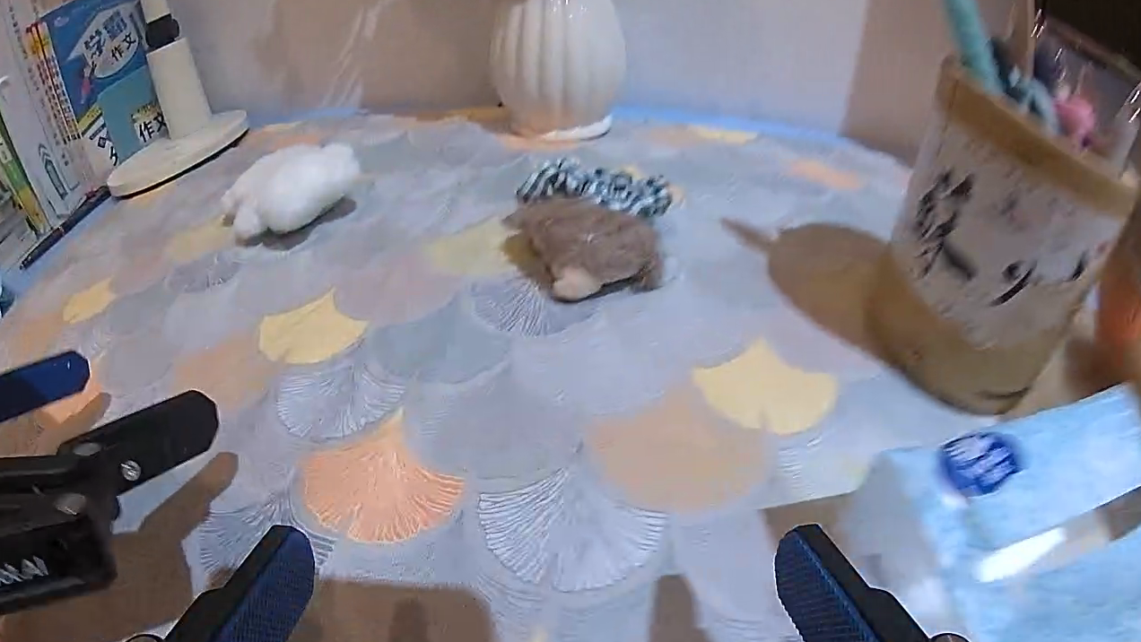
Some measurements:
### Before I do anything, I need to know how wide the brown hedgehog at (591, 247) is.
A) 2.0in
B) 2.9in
A

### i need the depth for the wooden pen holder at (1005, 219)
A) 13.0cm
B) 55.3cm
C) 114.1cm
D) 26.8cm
A

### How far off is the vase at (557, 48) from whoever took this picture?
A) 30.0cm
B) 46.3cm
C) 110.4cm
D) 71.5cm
A

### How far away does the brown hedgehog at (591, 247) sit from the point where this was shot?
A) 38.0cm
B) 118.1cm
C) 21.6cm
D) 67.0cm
C

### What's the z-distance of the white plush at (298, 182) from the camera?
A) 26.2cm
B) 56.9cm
A

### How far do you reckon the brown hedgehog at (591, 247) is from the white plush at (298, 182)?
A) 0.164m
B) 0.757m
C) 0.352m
A

